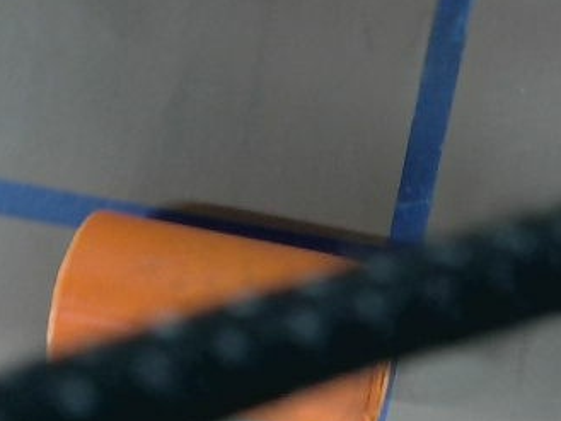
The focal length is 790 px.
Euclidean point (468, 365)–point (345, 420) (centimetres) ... 5
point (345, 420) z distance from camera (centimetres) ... 20
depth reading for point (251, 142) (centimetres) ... 23
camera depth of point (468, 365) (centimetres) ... 23
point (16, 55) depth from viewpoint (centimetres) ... 23
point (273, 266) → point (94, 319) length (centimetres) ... 5
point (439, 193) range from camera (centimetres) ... 22
